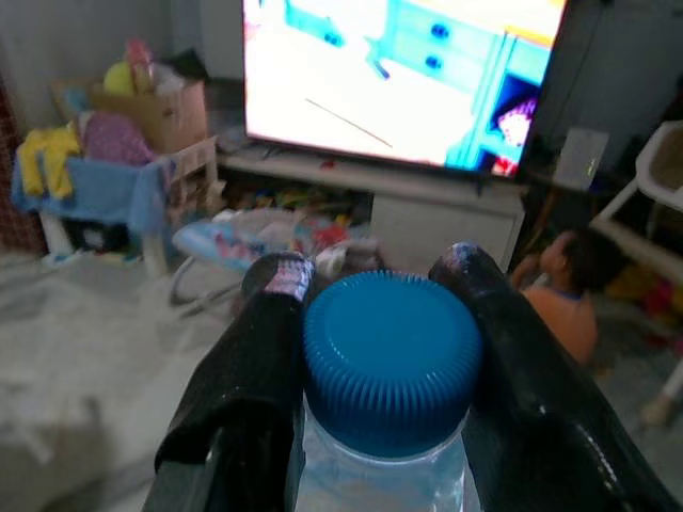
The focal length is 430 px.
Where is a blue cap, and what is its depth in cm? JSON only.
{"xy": [392, 344], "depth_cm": 6.6}
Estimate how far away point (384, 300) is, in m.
0.07
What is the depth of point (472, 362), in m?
0.07
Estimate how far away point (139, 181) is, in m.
1.30
